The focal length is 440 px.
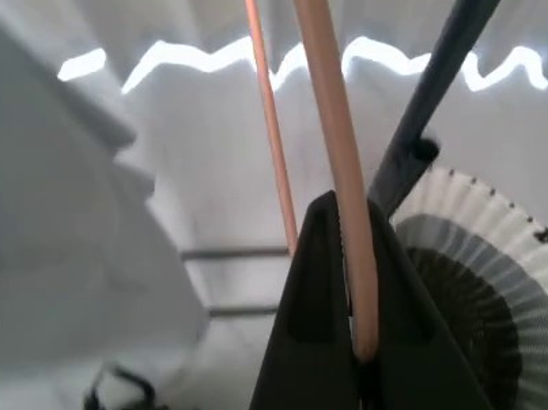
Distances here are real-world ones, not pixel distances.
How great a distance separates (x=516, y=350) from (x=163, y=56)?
45.09 inches

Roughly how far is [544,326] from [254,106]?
0.90 meters

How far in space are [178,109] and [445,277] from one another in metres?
0.85

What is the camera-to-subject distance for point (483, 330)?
94.2 cm

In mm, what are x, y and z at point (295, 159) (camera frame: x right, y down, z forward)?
(64, -125, 1216)

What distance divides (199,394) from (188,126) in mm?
707

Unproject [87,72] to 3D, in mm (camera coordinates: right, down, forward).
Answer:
(-502, -359, 1230)

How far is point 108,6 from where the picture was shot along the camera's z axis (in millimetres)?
1016

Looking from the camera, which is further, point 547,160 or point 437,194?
point 547,160

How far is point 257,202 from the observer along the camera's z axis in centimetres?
118.1

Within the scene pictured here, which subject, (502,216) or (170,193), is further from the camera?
(170,193)

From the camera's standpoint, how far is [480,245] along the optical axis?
83.7 cm

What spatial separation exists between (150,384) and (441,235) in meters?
0.74

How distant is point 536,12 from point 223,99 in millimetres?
821

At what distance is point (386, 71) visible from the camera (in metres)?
1.23

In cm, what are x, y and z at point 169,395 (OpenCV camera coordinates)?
(-24.3, 44.8, 102.4)

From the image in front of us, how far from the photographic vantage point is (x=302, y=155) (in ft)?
4.02

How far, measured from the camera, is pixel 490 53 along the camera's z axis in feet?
3.76

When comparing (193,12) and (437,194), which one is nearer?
(437,194)

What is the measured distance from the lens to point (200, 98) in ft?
4.21

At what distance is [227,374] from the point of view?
40.96 inches
